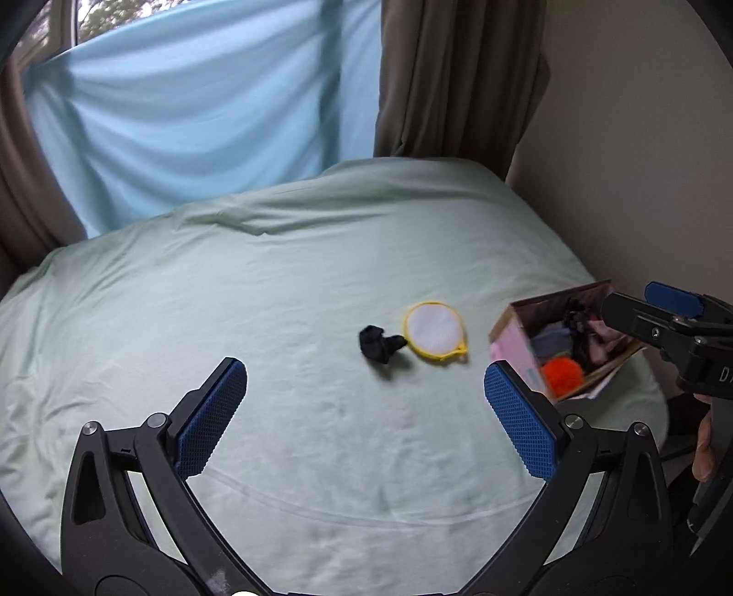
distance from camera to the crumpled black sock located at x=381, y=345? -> 39.5 cm
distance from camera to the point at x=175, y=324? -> 41.3 cm
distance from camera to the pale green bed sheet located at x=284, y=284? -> 49.0 cm
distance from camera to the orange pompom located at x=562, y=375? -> 31.3 cm
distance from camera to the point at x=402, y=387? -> 38.6 cm
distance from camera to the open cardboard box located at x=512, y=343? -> 37.5 cm
